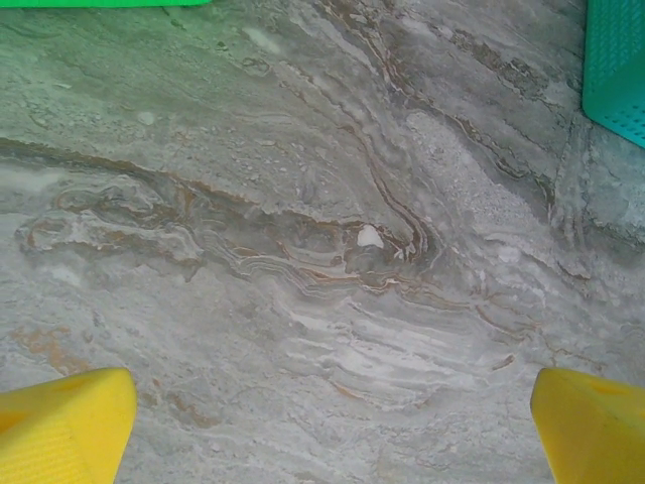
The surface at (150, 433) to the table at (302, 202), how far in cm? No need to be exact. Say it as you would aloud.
Eighteen centimetres
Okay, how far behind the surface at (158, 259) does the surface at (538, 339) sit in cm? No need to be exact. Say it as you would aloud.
Eight centimetres
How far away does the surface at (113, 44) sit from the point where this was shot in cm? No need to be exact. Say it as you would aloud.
Twenty-seven centimetres
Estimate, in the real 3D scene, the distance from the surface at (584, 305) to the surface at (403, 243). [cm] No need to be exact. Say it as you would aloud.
Nineteen centimetres
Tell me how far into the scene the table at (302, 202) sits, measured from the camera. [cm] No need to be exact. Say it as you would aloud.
Twenty-nine centimetres
